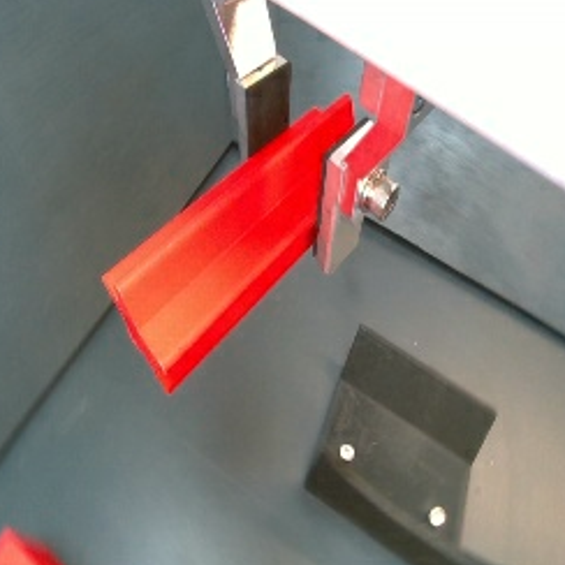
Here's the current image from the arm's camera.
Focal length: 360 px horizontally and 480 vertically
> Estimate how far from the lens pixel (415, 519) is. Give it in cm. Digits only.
27.8
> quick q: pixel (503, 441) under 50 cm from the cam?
Yes.
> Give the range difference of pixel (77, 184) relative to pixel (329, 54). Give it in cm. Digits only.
-9.4
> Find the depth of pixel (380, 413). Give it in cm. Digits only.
31.3
